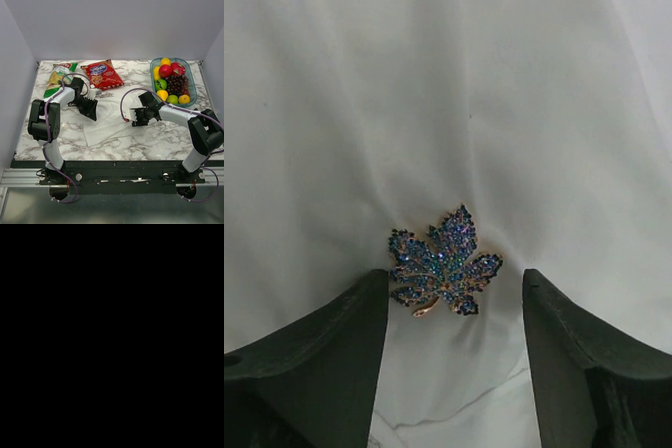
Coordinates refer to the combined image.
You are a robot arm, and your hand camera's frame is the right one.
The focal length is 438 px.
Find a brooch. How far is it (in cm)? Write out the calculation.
Pixel: (444, 264)
Edges: (395, 261), (503, 259)
Apparent size = sqrt((503 - 395)**2 + (261 - 259)**2) = 108 px
True size ~ 3.9 cm
Distance = focal length * true size / apparent size = 438 * 3.9 / 108 = 15.8 cm
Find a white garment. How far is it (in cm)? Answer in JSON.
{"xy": [480, 77], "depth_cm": 13.6}
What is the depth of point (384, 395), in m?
0.175
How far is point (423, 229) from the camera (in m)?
0.148
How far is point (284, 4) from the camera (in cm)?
11.5
